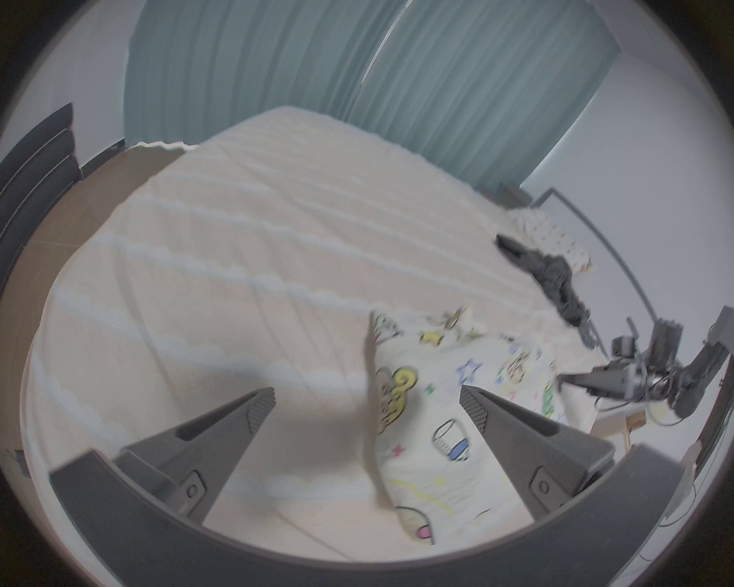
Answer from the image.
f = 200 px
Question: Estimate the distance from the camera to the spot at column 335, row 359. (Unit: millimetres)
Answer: The spot at column 335, row 359 sits about 153mm away.

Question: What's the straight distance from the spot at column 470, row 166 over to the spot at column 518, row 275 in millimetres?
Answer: Somewhere around 1361mm.

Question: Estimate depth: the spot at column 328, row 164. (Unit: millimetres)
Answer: Maybe 386mm.

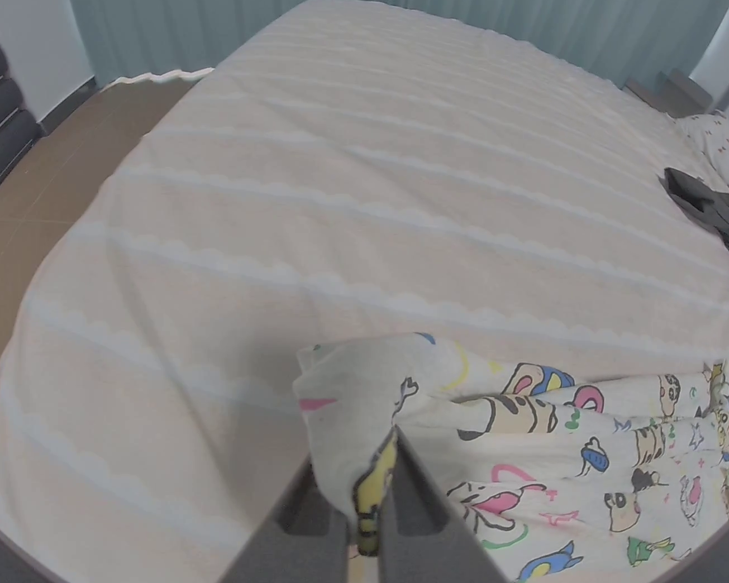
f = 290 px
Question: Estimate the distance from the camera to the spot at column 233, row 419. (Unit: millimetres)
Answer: The spot at column 233, row 419 sits about 142mm away.

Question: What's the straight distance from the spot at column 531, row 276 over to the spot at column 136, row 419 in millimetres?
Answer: Somewhere around 291mm.

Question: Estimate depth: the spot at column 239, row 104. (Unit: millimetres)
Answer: Maybe 290mm.

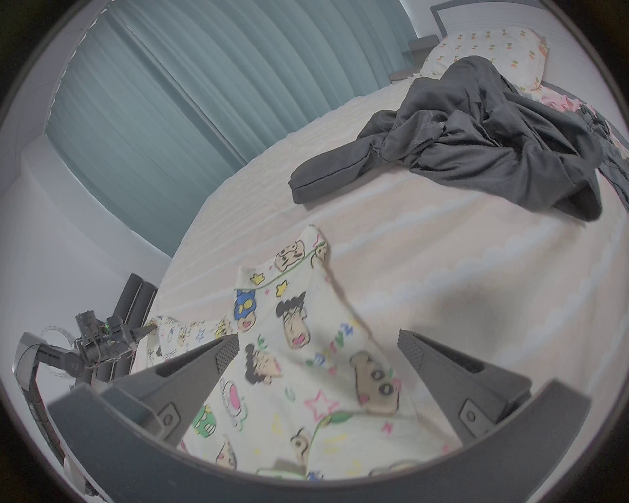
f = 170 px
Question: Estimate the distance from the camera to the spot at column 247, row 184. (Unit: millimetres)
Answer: The spot at column 247, row 184 sits about 639mm away.

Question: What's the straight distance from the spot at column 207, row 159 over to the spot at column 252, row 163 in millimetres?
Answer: Somewhere around 624mm.

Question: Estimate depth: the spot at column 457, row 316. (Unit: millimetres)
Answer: Maybe 99mm.

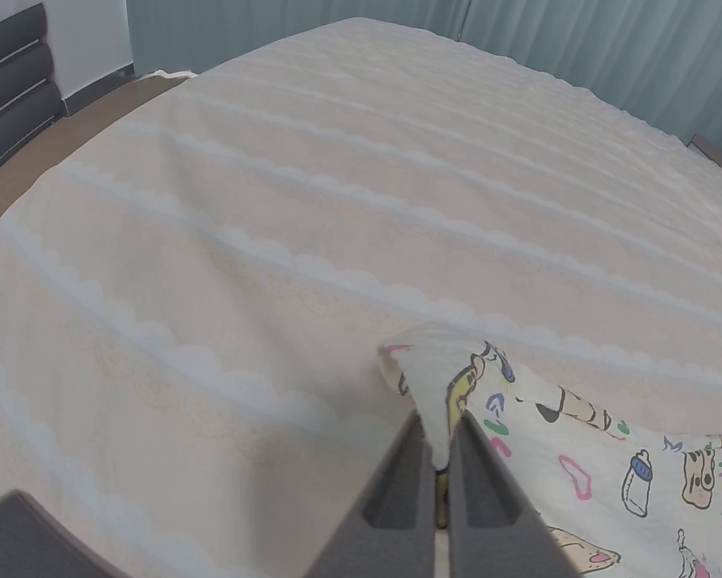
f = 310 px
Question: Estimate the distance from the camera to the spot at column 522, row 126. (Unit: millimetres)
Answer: The spot at column 522, row 126 sits about 361mm away.

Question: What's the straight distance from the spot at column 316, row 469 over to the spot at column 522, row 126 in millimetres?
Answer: Somewhere around 464mm.

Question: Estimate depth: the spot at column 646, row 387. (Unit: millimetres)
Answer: Maybe 142mm.

